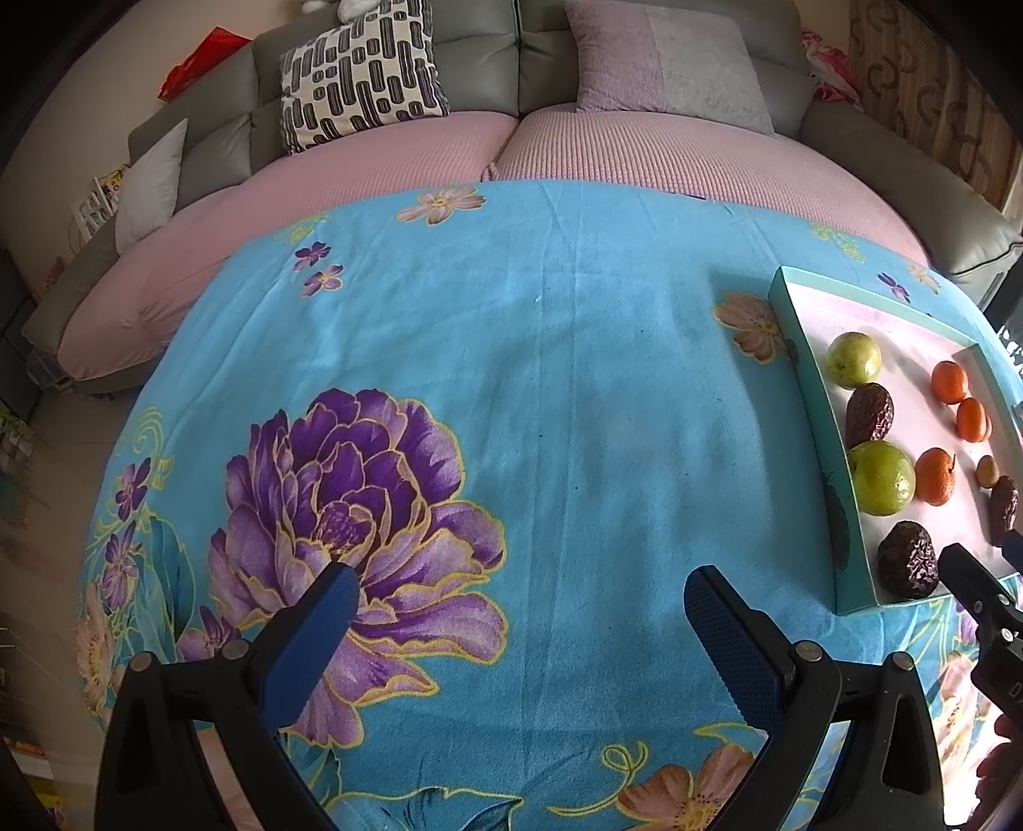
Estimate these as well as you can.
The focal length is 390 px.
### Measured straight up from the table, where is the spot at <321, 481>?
It's 0 millimeters up.

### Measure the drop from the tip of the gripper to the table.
I'd estimate 34 millimeters.

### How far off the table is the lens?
The camera is at 165 millimeters.

